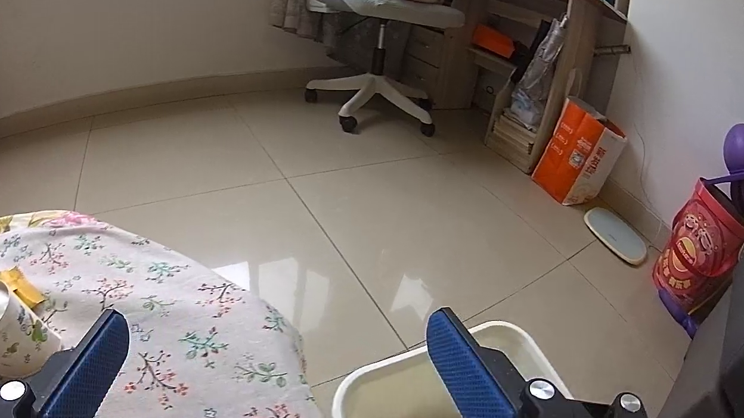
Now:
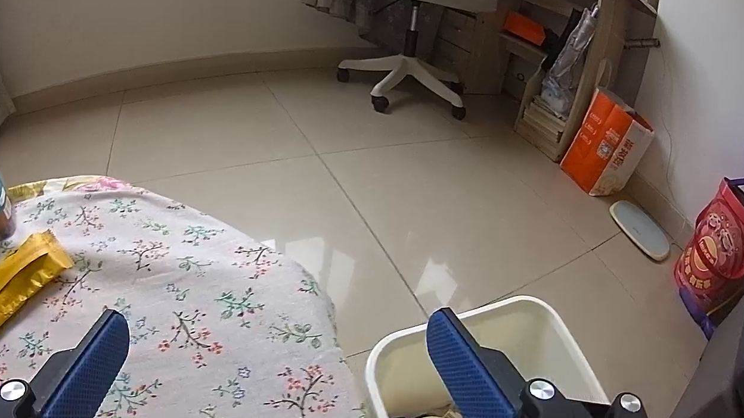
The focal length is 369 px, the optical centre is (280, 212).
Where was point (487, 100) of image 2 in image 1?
[456, 115]
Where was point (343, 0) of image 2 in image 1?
[310, 20]
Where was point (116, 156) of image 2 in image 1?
[85, 185]
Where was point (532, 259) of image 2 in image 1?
[506, 274]
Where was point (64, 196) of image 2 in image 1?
[29, 233]
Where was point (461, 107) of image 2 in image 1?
[430, 123]
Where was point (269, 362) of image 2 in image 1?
[235, 402]
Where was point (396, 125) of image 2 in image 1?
[365, 145]
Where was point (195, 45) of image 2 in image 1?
[163, 69]
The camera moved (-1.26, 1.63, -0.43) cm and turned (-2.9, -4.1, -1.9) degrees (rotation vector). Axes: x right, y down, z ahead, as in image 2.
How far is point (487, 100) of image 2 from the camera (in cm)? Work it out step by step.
In image 1: (456, 115)
Lens distortion: too large to triangulate
Depth by eye ~ 144.7 cm
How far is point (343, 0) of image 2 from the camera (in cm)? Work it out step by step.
In image 1: (310, 20)
Lens distortion: too large to triangulate
Depth by eye ~ 134.0 cm
